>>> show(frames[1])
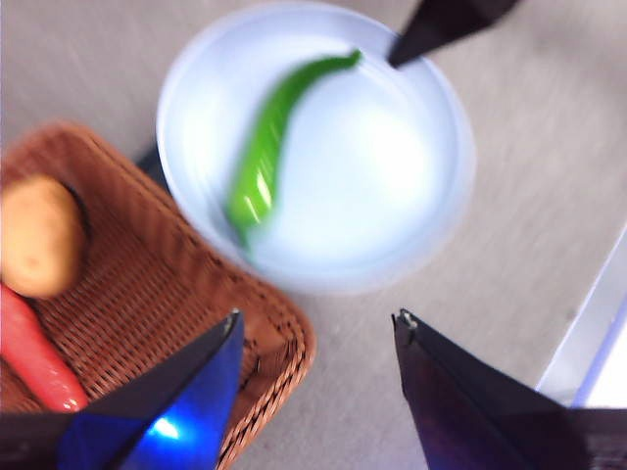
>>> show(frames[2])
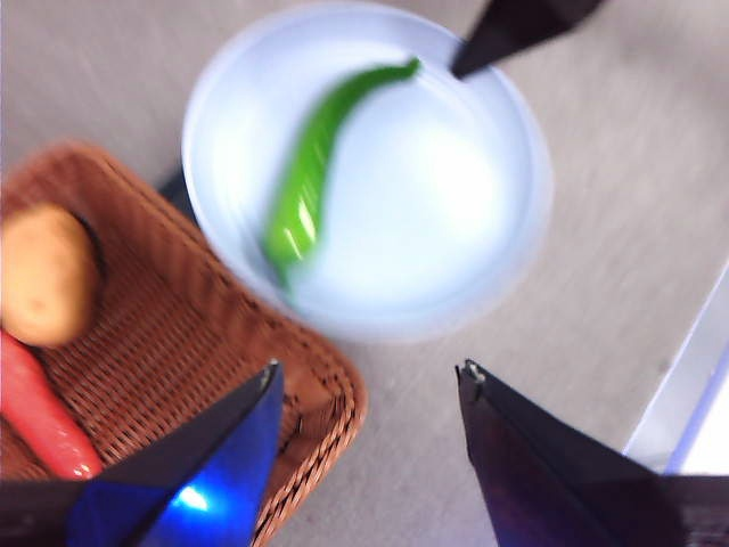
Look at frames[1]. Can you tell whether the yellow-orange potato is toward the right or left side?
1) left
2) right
1
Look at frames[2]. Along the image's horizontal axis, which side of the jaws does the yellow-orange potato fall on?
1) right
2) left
2
